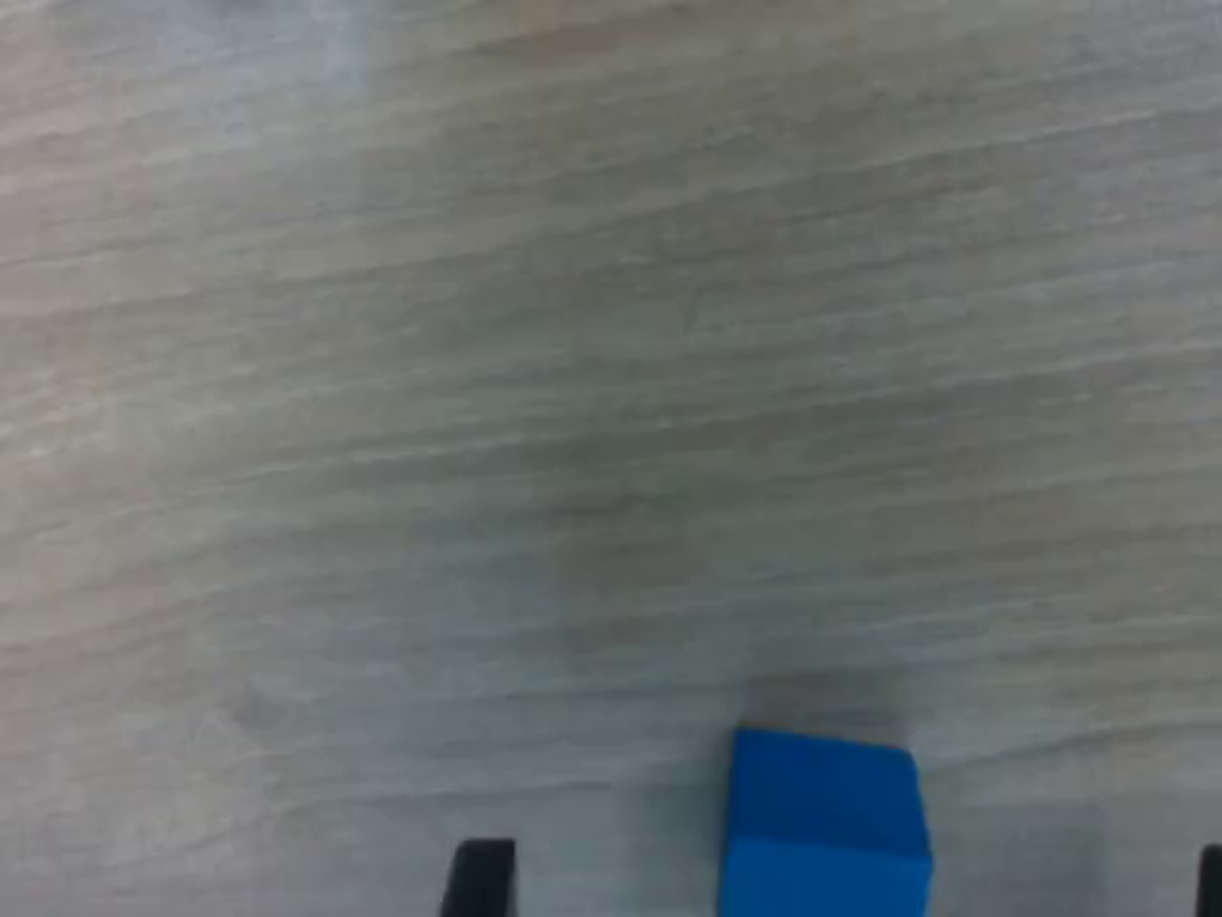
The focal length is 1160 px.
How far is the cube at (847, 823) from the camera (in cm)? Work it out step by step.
Real span ~ 2.5 cm
Opposite edges: (728, 823), (925, 823)
Span in pixels = 925 - 728 = 197 px
Depth = focal length * real span / span in pixels = 1160 * 2.5 / 197 = 14.7 cm
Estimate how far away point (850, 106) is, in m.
0.146
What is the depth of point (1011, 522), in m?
0.158
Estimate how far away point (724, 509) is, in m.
0.163
